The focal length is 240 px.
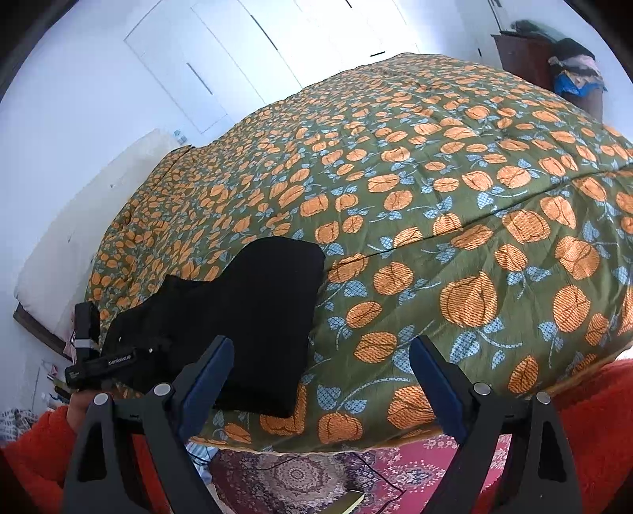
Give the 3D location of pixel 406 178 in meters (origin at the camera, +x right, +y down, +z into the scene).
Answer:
(0.109, -0.119, 0.282)

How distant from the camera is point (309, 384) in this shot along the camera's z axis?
17.2 cm

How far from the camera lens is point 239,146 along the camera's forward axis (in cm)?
103.8

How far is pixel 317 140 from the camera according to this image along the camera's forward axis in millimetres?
509

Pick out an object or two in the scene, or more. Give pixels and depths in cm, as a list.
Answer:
- pants (253, 308): 23.7 cm
- patterned rug (317, 475): 48.6 cm
- green quilt (475, 198): 21.1 cm

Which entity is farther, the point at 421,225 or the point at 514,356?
the point at 421,225

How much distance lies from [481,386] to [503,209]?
0.206m

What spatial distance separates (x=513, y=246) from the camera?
0.156 m

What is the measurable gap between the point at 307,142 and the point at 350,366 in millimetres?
530

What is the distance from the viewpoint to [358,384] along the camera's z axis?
0.151 m

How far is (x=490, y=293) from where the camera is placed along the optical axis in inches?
5.63

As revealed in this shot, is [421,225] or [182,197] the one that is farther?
[182,197]

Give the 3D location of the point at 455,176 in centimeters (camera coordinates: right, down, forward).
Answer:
(15.8, -11.2, 24.0)

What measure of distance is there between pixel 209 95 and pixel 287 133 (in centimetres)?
188.3

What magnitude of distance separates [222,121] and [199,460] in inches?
104.51

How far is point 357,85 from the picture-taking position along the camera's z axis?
2.502 feet

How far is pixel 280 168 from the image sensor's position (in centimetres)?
52.2

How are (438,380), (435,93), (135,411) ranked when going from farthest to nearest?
(435,93)
(438,380)
(135,411)
